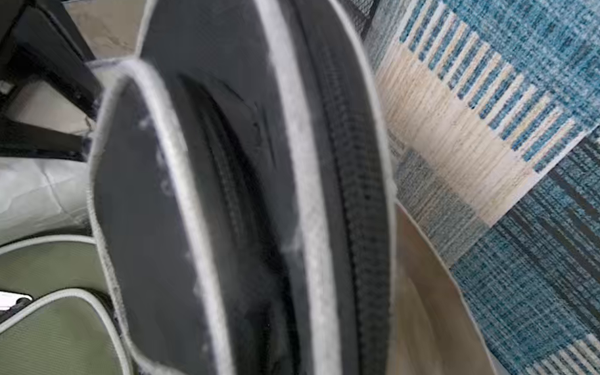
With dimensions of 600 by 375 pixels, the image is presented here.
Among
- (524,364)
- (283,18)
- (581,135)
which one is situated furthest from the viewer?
(524,364)

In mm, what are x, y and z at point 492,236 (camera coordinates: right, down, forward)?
(222, 52, 487)

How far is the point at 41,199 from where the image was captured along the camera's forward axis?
0.25 metres

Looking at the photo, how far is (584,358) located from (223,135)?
1.695 ft

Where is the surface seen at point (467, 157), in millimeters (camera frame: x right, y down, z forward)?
(188, -30, 479)

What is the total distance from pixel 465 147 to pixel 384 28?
0.16 metres

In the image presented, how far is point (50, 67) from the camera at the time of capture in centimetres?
19.0

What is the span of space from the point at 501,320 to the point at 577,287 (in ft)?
0.35

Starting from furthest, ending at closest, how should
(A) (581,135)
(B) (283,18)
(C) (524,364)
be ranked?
(C) (524,364), (A) (581,135), (B) (283,18)

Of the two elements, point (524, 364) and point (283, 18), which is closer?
point (283, 18)

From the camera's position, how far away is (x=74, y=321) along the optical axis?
27.5cm

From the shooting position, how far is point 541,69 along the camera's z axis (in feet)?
1.28

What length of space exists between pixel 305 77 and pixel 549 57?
1.276ft

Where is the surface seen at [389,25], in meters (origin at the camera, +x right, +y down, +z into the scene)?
(0.103, -0.170, 0.499)

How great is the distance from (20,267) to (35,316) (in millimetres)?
30

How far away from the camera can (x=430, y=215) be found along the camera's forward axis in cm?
54.4

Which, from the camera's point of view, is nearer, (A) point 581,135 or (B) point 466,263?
(A) point 581,135

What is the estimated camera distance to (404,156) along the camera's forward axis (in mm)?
543

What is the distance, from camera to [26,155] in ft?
0.70

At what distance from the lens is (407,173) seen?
54.9 cm

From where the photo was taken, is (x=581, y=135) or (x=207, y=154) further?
(x=581, y=135)

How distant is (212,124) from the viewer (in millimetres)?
93

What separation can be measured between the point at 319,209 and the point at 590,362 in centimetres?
51.7
